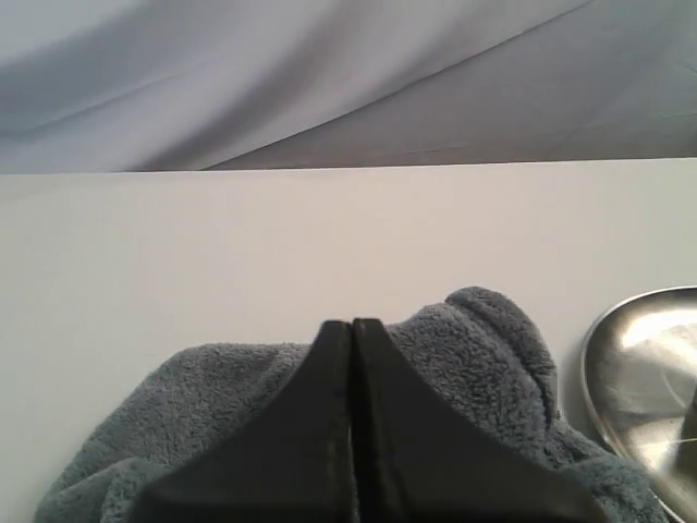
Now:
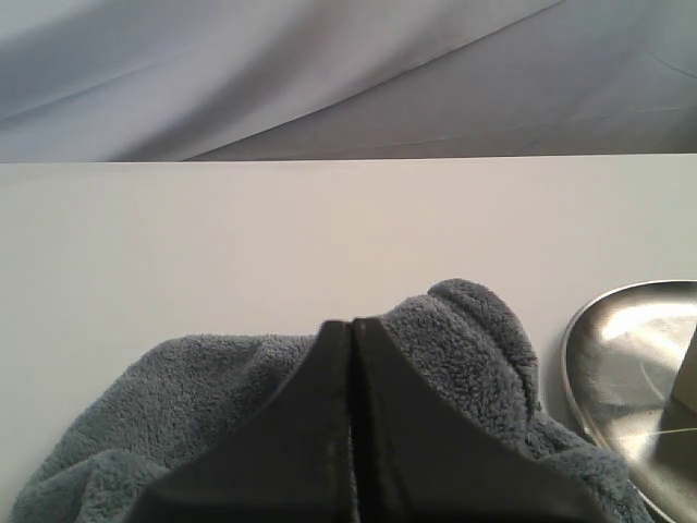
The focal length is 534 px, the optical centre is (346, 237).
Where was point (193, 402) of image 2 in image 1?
[211, 411]
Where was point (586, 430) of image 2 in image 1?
[606, 439]
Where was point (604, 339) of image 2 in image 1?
[624, 346]
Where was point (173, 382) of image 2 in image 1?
[191, 391]
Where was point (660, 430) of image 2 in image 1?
[681, 439]
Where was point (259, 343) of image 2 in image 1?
[276, 352]
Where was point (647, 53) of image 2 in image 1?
[665, 57]
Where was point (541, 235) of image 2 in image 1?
[559, 242]
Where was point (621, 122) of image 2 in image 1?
[640, 127]
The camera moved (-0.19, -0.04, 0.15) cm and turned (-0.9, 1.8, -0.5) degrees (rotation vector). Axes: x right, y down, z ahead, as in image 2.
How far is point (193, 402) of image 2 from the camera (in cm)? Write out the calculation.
Same point in image 1: (211, 411)
Lens distortion: small
With the camera's turn undone = (211, 411) rotated by (0.9, -1.8, 0.5) degrees = (192, 402)
Parallax in x = 192 - 193 = -1 px, too small to triangulate
Depth by eye ~ 28.2 cm
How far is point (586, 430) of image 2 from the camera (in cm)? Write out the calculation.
Same point in image 1: (606, 439)
Lens distortion: small
With the camera's turn undone = (606, 439) rotated by (0.9, -1.8, 0.5) degrees = (582, 429)
Parallax in x = 582 - 586 = -4 px, too small to triangulate
Depth by eye ~ 31.0 cm
